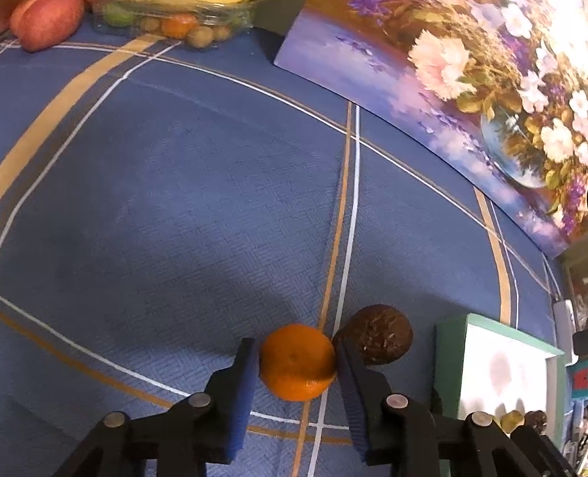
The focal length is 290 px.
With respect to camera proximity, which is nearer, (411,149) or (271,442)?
(271,442)

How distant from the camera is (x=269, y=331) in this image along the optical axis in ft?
0.451

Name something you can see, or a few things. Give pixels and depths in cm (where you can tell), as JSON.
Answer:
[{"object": "small orange", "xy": [299, 362], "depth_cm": 10.9}, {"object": "dark brown wrinkled fruit", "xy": [376, 335], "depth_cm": 13.5}, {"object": "red apple", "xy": [47, 19]}]

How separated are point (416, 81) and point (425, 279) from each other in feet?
0.671

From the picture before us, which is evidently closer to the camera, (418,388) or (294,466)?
(294,466)

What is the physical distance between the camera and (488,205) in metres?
0.322

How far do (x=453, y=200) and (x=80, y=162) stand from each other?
32.7cm

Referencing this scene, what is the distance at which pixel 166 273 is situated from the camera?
12.9 cm

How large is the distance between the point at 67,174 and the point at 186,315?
111mm

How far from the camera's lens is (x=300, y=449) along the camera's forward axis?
115 mm

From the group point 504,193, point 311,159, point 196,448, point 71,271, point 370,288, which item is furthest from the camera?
point 504,193

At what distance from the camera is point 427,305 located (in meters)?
0.189

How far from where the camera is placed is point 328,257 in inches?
6.74

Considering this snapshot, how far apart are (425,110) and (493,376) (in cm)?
27.8

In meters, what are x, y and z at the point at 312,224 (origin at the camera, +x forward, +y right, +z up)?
(0.177, 0.012, 0.009)

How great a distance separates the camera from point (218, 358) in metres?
0.122

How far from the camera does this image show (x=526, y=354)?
229 millimetres

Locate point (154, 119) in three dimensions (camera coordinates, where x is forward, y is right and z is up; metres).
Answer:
(0.166, -0.093, 0.083)
